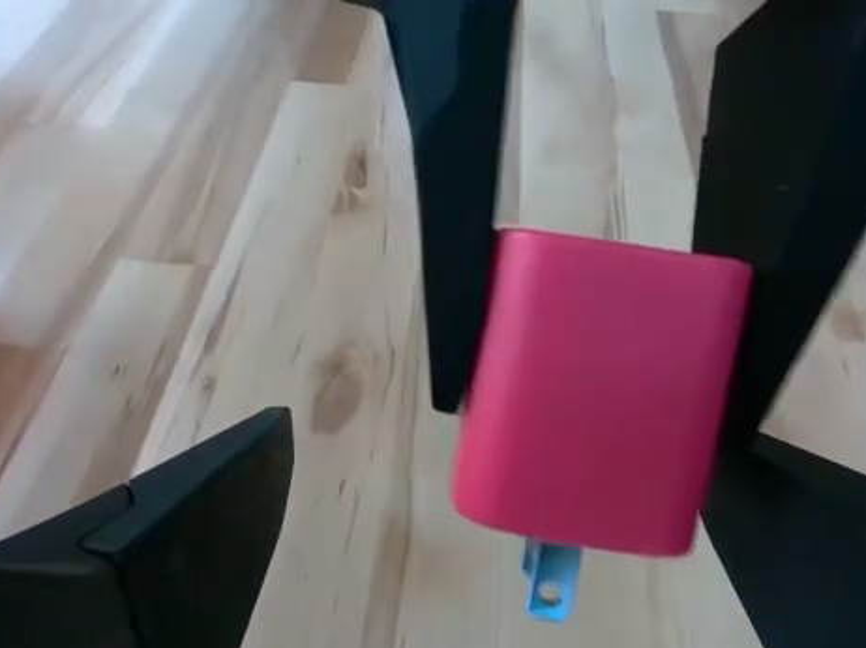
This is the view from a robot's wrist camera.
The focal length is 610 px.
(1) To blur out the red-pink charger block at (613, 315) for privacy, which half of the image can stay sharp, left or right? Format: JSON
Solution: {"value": "left"}
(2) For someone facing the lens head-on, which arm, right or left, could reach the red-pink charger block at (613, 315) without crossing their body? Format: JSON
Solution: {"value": "left"}
